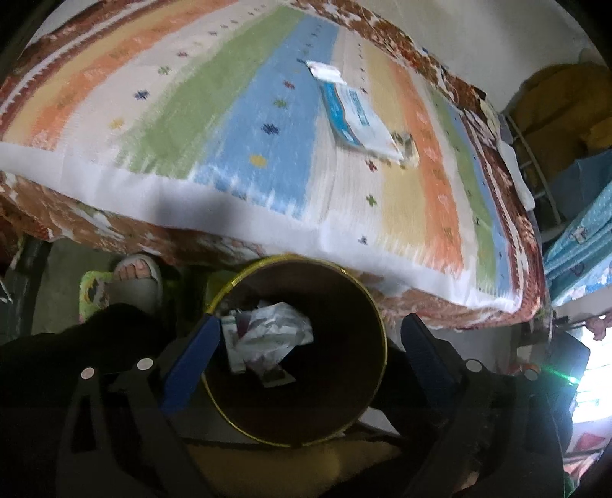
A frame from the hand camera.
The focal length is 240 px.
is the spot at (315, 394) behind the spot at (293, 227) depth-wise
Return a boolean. True
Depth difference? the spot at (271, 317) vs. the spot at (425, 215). 5.6 cm
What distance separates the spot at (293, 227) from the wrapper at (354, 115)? 22.5 cm
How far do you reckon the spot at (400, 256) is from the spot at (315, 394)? 26.5 cm
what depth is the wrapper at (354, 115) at 32.4 cm
